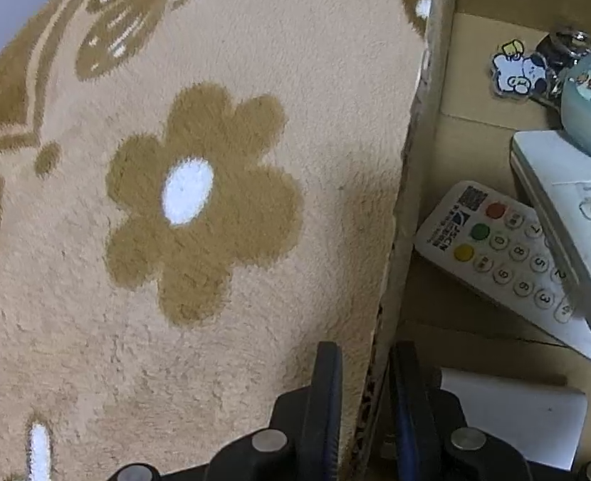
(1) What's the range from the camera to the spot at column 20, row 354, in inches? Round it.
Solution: 9 in
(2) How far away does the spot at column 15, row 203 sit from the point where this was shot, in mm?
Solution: 253 mm
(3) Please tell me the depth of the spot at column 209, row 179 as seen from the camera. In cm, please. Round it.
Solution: 22 cm
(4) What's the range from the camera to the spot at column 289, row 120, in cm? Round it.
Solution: 21 cm
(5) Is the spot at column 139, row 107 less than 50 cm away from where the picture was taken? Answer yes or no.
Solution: Yes
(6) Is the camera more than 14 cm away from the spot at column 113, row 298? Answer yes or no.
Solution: Yes
